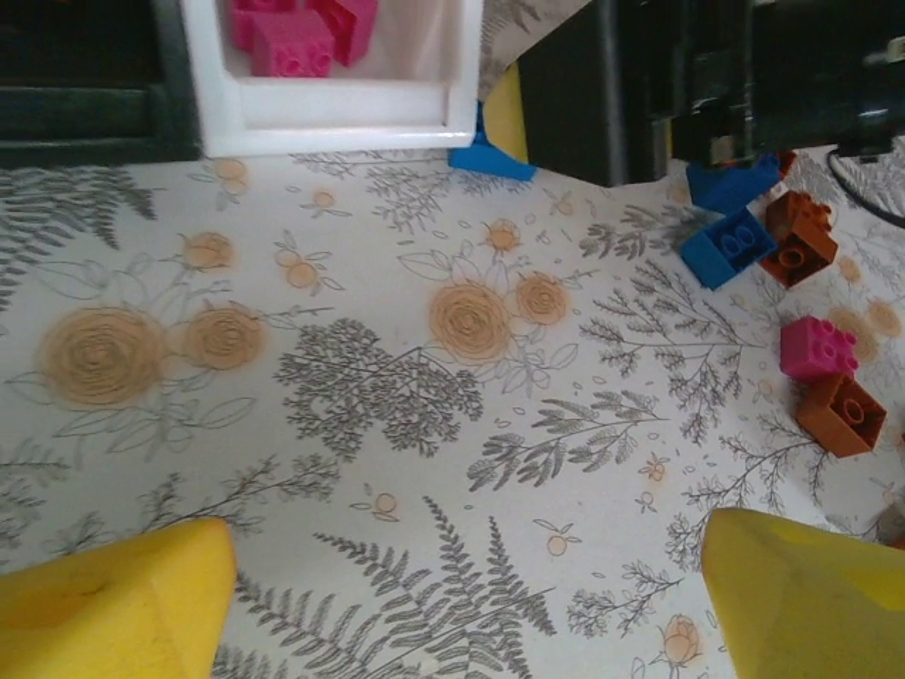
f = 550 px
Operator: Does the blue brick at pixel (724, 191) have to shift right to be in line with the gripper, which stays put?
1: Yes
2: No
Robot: 2
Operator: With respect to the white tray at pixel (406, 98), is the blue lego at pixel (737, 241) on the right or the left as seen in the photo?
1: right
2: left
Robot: 1
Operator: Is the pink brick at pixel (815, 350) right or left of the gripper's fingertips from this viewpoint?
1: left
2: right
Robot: 2
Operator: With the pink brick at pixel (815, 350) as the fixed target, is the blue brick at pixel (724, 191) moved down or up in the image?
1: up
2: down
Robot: 2
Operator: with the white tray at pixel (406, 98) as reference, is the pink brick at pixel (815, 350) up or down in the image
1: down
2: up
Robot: 1
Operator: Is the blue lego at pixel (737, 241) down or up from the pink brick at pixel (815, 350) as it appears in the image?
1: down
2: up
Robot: 2
